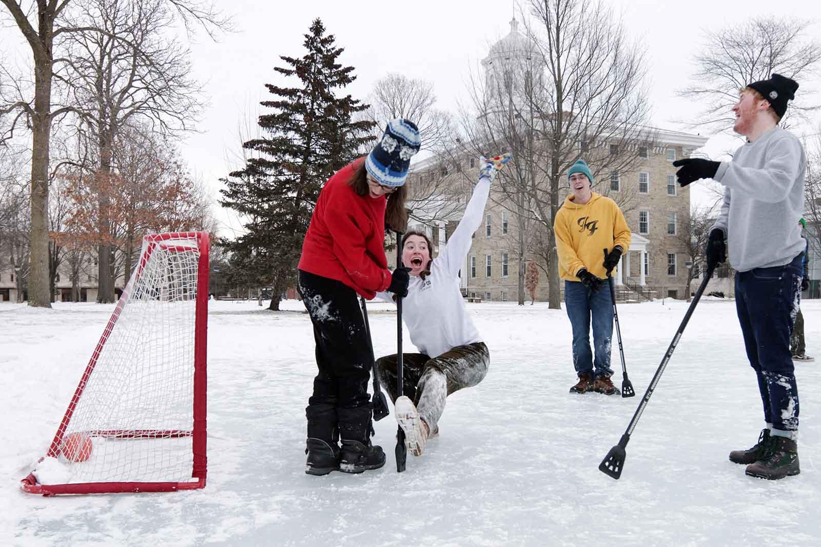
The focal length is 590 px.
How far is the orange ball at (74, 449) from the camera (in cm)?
293.8
